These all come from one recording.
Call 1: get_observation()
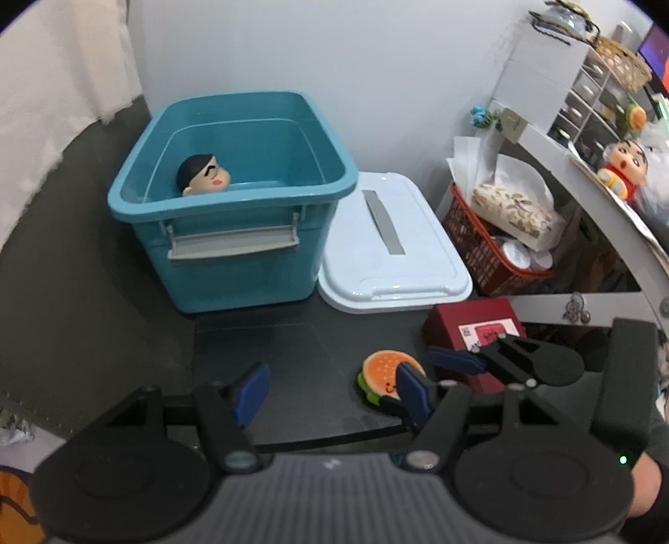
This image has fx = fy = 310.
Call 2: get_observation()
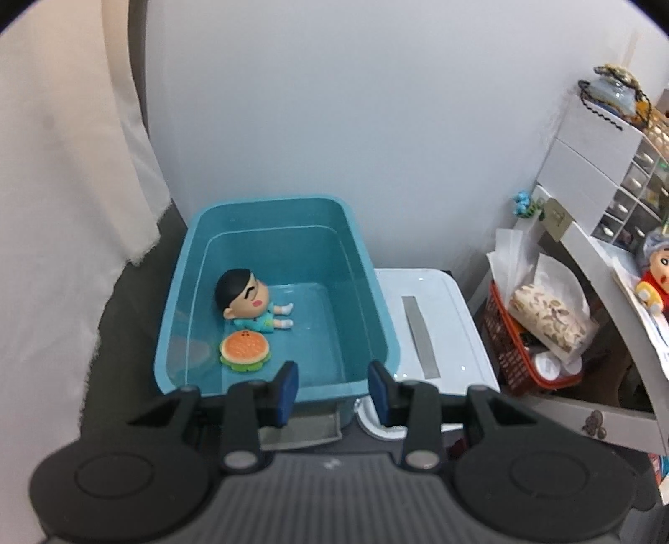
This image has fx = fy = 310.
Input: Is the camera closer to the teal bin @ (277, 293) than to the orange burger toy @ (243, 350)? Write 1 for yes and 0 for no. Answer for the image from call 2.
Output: 0
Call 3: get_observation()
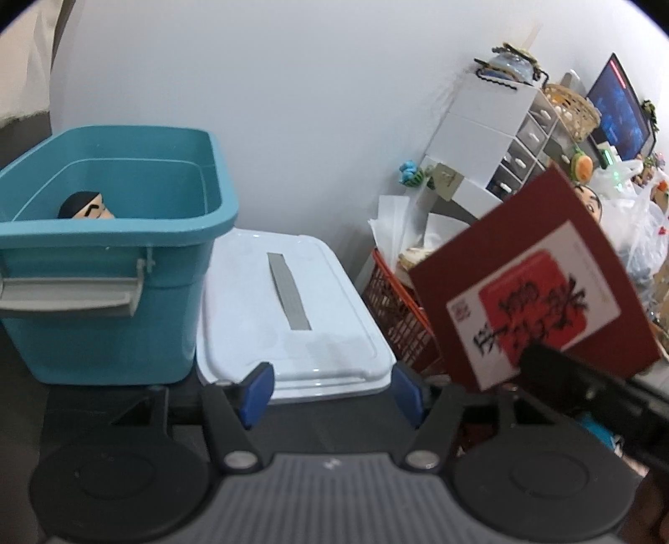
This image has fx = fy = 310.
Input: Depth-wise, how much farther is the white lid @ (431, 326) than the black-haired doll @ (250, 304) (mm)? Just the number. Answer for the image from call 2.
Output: 61
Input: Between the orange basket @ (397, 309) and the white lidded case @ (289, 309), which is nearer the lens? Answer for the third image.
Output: white lidded case
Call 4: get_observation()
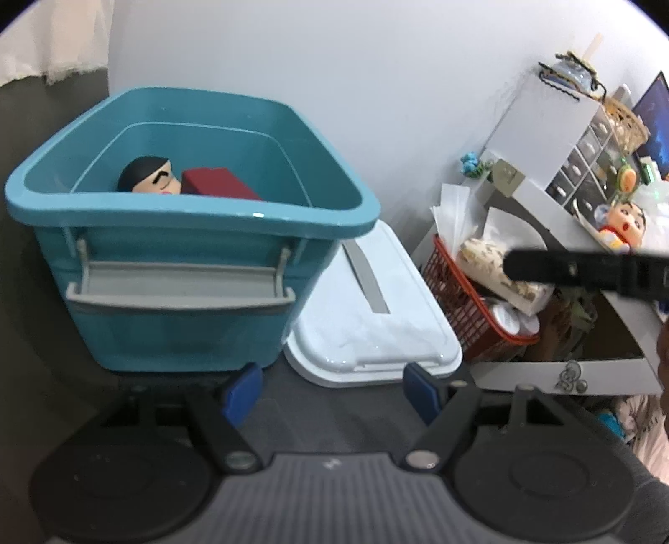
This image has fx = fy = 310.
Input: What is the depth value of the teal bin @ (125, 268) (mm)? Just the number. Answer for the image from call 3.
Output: 123
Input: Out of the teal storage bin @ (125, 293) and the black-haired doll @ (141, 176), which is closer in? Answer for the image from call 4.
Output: teal storage bin
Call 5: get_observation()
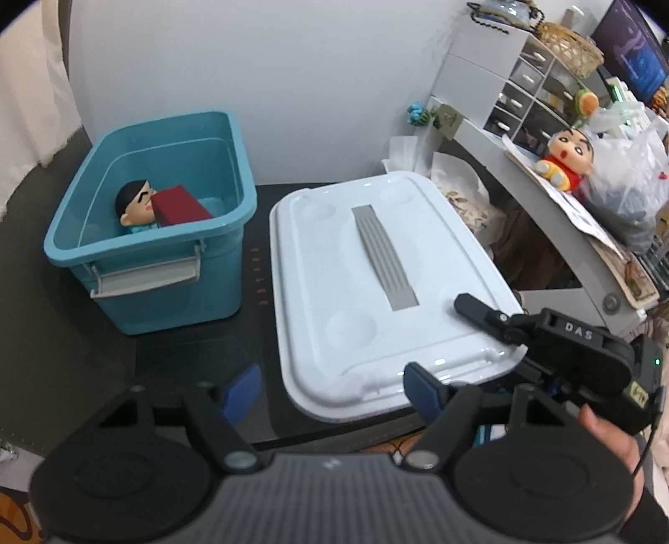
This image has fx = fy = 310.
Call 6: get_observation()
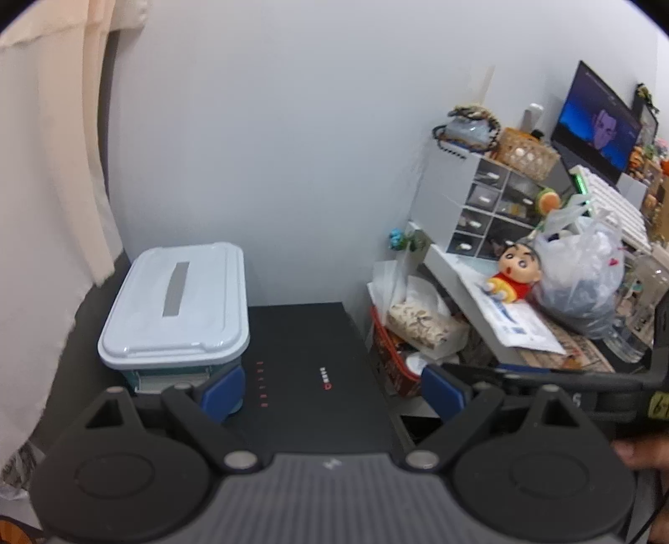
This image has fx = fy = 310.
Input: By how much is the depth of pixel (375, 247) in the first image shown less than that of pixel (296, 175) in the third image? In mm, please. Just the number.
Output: 79
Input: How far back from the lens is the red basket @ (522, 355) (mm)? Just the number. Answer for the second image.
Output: 379
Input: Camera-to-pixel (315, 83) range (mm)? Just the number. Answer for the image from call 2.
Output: 320
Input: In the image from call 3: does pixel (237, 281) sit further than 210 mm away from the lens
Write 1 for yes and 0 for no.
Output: 1
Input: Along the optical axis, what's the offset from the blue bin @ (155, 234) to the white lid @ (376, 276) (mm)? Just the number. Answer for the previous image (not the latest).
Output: 80
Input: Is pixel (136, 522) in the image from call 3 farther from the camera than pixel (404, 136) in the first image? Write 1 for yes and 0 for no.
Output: 0
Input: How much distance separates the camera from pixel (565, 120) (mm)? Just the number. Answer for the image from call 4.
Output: 315
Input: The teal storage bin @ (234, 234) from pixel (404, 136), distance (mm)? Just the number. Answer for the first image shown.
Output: 425
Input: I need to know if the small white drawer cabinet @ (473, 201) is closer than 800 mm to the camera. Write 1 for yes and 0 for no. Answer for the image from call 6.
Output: 1
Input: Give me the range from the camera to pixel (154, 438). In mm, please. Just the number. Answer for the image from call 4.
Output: 62
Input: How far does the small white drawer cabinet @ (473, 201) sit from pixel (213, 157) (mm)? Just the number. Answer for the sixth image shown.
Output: 467
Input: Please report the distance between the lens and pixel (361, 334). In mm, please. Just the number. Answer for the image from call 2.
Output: 310
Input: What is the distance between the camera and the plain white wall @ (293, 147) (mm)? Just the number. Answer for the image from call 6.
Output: 518
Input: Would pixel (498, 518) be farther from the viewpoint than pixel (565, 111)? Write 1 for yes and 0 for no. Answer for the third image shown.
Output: 0
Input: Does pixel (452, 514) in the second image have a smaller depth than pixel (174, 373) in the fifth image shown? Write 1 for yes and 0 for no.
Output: 1
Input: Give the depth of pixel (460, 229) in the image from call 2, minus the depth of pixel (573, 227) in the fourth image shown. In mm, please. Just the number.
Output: 203
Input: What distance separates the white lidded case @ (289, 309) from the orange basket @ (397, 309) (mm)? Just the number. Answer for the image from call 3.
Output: 167
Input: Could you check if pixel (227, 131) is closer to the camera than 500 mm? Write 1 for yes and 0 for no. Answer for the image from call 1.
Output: 1
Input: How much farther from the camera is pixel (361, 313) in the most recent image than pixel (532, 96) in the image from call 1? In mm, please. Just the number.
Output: 434
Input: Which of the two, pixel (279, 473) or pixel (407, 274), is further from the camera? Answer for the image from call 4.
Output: pixel (407, 274)
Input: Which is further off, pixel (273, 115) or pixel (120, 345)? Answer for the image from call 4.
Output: pixel (273, 115)
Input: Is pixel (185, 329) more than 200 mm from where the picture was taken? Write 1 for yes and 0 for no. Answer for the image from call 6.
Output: 1
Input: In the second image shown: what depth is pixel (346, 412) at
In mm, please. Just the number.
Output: 271
